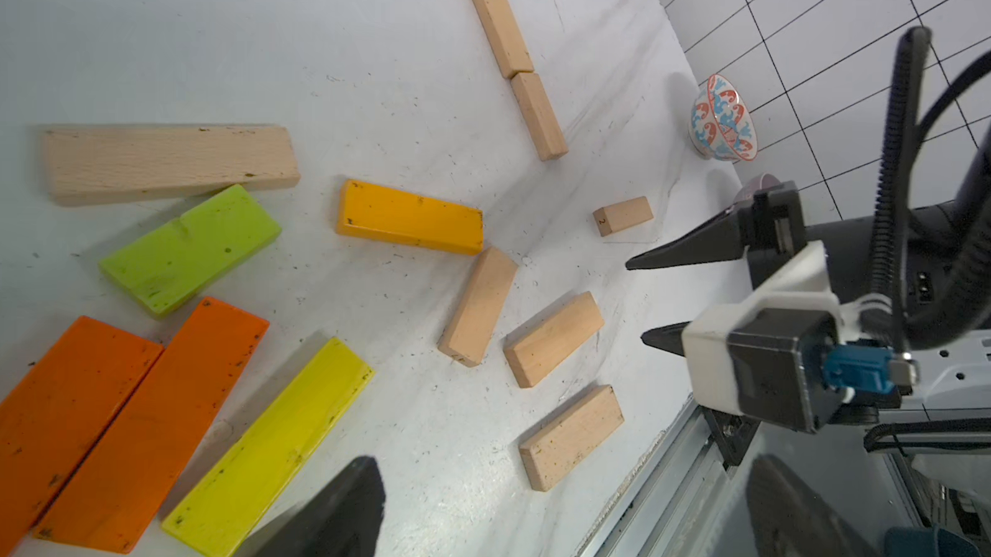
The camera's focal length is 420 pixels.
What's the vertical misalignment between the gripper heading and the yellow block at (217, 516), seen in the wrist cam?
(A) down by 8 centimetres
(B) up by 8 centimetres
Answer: A
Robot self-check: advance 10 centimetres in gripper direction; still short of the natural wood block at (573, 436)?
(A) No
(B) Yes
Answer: B
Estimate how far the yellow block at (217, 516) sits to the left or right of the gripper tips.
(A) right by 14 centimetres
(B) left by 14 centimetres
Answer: B
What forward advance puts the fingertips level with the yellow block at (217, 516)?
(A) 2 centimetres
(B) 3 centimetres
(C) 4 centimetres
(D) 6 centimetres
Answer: C
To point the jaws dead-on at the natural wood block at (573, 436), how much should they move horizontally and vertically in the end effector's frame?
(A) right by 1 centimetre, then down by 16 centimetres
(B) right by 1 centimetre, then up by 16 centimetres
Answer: A
